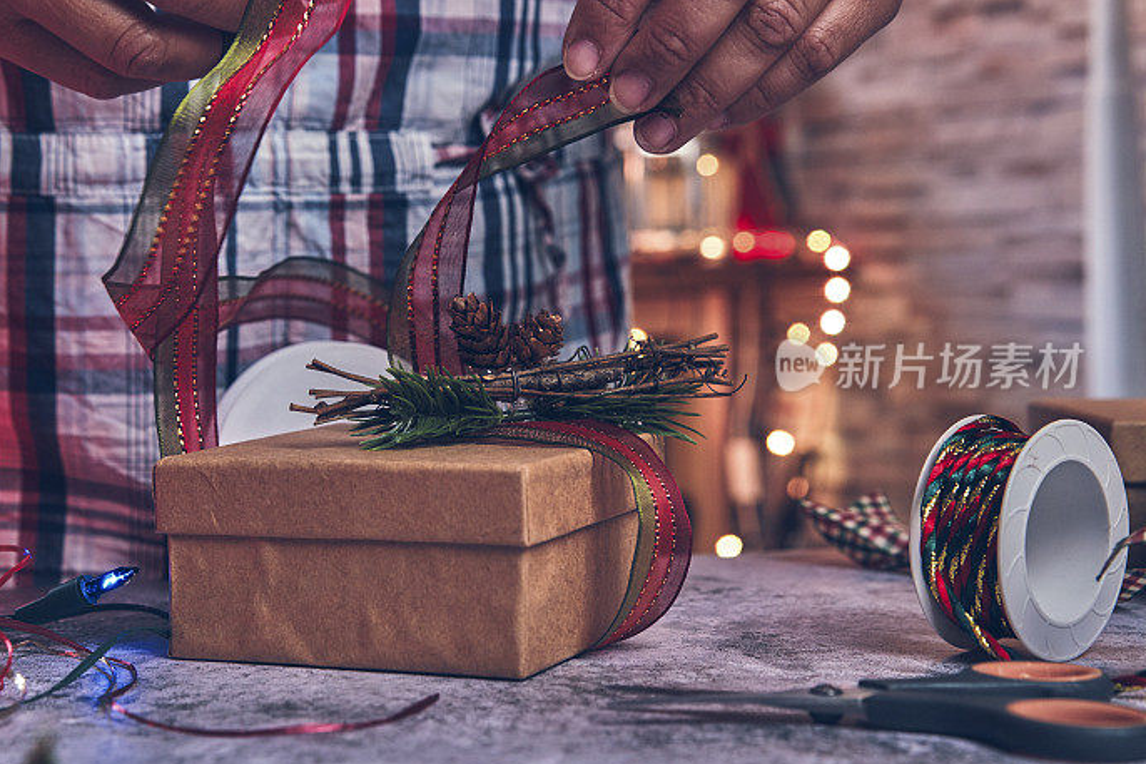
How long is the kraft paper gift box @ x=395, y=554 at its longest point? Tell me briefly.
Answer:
Roughly 130 mm.
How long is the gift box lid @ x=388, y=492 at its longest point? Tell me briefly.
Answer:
Roughly 134 mm.
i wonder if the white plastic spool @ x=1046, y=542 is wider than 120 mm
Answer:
nope
